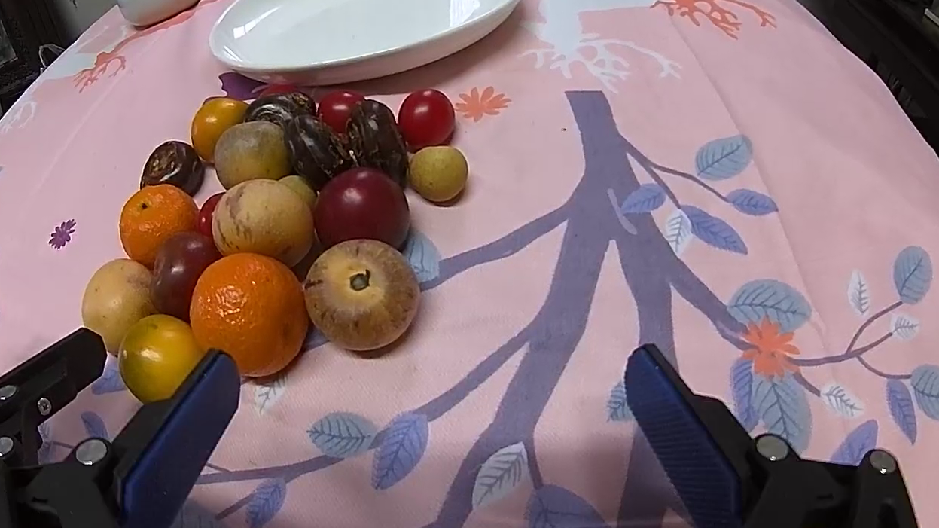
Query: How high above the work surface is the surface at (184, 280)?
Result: 3.0 centimeters
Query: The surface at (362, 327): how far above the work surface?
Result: 2.0 centimeters
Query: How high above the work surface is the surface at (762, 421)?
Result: 0.0 centimeters
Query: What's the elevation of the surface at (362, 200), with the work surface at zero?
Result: 2.9 centimeters
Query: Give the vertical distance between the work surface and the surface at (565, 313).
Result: 0.0 centimeters
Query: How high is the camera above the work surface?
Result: 16.1 centimeters
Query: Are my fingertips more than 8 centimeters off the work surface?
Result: nope
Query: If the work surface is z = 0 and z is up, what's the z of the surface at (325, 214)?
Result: 2.6 centimeters
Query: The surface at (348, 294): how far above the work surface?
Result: 2.6 centimeters
